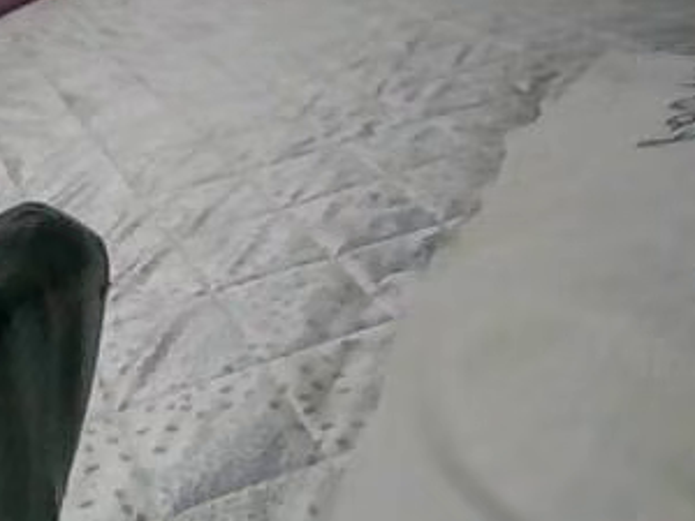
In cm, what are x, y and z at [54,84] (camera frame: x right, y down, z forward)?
(-37.4, -22.5, 119.2)

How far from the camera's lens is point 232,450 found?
0.545 metres

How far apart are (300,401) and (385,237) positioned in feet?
0.648

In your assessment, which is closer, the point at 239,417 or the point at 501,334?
the point at 501,334

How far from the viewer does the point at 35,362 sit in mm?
80

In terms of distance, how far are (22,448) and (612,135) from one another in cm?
43.6

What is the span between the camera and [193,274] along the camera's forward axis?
724mm

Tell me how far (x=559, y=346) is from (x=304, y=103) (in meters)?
0.713

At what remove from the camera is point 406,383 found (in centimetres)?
38.9

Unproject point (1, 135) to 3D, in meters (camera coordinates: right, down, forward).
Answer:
(-0.390, -0.141, 1.052)

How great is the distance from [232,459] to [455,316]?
19.4 centimetres

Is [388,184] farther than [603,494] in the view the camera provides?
Yes

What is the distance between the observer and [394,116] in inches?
37.26

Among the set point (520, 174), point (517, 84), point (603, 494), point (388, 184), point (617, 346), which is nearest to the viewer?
point (603, 494)

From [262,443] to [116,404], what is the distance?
10.8cm

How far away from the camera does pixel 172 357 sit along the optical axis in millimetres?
630

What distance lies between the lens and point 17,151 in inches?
39.41

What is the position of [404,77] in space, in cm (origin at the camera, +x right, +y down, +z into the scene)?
(6.3, -20.3, 103.6)

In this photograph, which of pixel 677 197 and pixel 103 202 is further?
pixel 103 202

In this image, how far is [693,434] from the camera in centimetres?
27.8

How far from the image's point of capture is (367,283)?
682 mm

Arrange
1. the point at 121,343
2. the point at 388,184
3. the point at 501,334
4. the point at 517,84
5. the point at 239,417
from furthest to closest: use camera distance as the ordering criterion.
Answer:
the point at 517,84 > the point at 388,184 > the point at 121,343 > the point at 239,417 > the point at 501,334

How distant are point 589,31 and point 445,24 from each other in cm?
18.6
